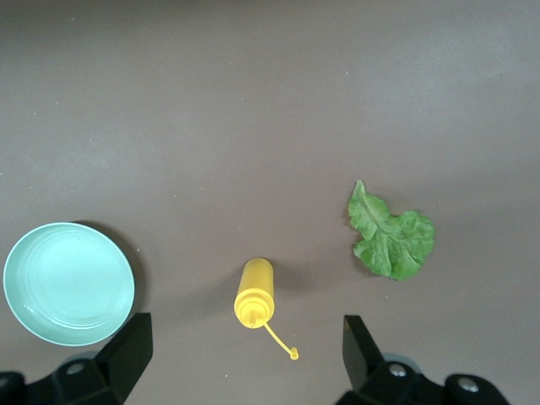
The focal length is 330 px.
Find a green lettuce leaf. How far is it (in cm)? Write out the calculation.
Location: (396, 245)
Edges: (350, 217), (424, 258)
Size in pixels = √((424 - 350)² + (258 - 217)²) = 85 px
Real size ≈ 13.7 cm
Depth = focal length × real size / size in pixels = 330 × 13.7 / 85 = 53.2 cm
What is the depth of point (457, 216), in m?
0.512
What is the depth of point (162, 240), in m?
0.513
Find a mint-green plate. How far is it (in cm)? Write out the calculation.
Location: (70, 284)
Edges: (69, 223), (69, 345)
Size in pixels = 345 - 223 = 122 px
Real size ≈ 19.6 cm
Depth = focal length × real size / size in pixels = 330 × 19.6 / 122 = 53.0 cm
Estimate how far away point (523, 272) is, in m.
0.525
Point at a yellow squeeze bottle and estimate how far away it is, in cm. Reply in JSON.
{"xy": [254, 303], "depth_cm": 37.2}
